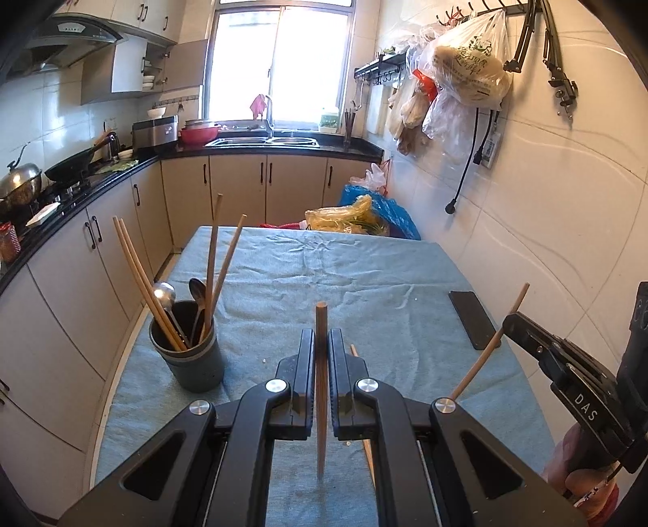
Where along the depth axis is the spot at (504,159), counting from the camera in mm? ~504 millimetres
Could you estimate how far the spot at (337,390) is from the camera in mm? ~78 millimetres
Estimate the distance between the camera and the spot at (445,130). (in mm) ~643 millimetres
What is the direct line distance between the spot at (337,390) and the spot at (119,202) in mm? ~1362 millimetres
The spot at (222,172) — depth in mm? ~1388 millimetres
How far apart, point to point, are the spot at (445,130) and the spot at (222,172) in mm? ~1275 millimetres
